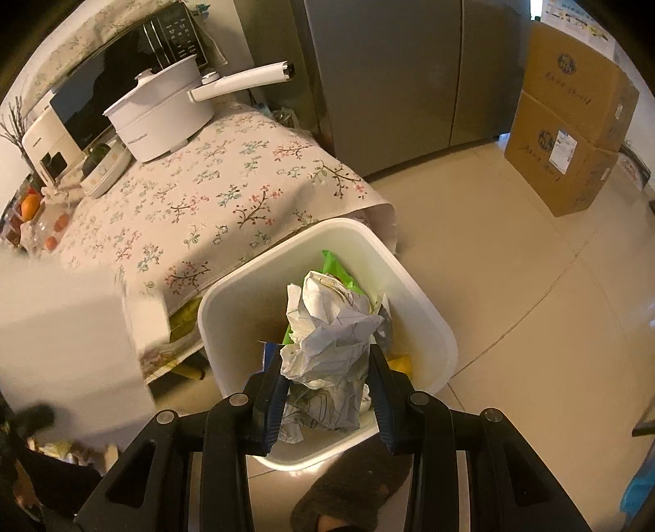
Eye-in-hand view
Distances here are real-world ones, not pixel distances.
distance the point at (533, 368) to the point at (415, 259) = 38.1 cm
depth order the point at (329, 296) vs the point at (533, 368) - farther = The point at (533, 368)
depth to the point at (211, 321) = 27.4 cm
the point at (211, 321) to the point at (329, 296) dist = 21.7 cm
measured depth of the point at (298, 465) = 18.3 cm
